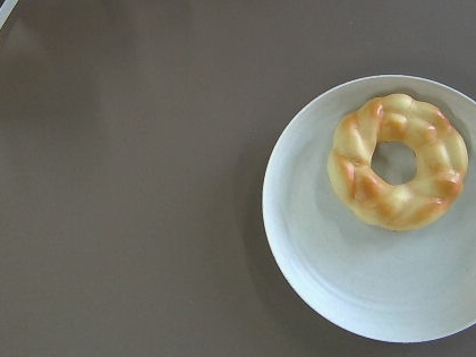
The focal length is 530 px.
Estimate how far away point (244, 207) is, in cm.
42.9
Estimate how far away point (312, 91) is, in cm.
44.1
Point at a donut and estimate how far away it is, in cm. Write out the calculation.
Position in the image: (391, 118)
Opposite edges: (351, 113), (444, 212)
Size in the image = √((444 − 351)² + (212 − 113)²) = 136 px
Real size ≈ 10.1 cm
Distance = focal length × real size ÷ size in the image = 530 × 10.1 ÷ 136 = 39.4 cm
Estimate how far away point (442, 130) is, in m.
0.401
